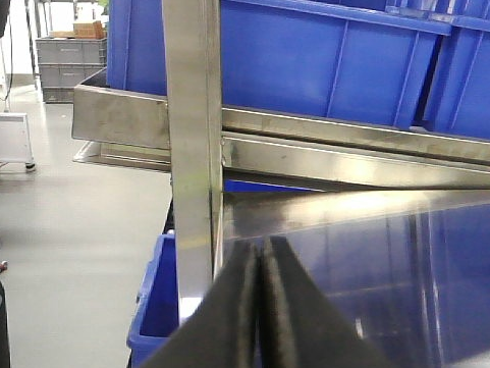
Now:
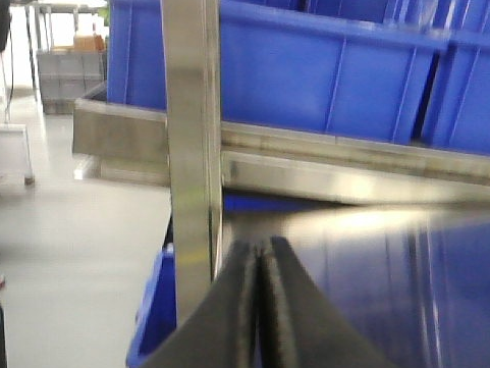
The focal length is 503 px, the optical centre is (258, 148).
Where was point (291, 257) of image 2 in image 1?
on the gripper
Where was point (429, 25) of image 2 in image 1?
[431, 11]
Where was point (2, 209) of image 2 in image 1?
[3, 195]
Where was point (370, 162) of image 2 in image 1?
[371, 147]
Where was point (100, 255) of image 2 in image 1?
[101, 242]
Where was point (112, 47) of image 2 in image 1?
[112, 32]
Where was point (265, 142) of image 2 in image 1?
[266, 126]
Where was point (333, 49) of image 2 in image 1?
[335, 34]
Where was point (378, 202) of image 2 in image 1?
[379, 185]
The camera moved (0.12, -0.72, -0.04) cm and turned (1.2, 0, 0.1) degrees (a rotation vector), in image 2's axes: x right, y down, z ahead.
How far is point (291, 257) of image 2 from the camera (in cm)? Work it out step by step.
Same point in image 1: it moves with the camera, so can't triangulate
Estimated depth ~ 10.4 cm
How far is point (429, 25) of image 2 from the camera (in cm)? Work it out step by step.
Same point in image 1: (431, 11)
Lens distortion: small
Corrected for the turn = (431, 11) rotated by (-1.2, 0, -0.1) degrees = (430, 22)
Disparity in y = 22 - 25 = -3 px, too small to triangulate
Estimated depth ~ 79.0 cm
